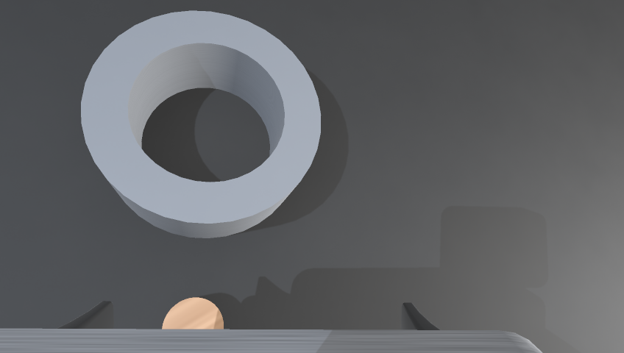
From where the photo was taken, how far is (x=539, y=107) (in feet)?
1.066

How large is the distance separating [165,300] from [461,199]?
0.201m

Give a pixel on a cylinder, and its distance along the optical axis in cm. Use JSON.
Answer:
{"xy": [194, 315], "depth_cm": 19.8}

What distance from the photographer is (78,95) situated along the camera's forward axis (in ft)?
0.765

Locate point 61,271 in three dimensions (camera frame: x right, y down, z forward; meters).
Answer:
(-0.129, 0.049, 0.206)

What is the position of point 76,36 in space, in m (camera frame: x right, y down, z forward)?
(-0.142, -0.085, 0.243)

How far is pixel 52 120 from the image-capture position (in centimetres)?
22.6

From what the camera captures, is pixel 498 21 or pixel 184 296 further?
pixel 498 21

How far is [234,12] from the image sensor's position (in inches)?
10.88

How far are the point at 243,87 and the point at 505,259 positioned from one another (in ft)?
0.688

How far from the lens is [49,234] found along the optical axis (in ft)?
0.686

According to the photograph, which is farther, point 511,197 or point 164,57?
point 511,197

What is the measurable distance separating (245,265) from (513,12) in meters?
0.313

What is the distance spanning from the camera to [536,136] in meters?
0.315

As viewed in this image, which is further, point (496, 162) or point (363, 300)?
point (496, 162)

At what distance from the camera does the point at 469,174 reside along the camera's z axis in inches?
11.35

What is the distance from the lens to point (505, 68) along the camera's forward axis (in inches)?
12.90

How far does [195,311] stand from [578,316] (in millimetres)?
257
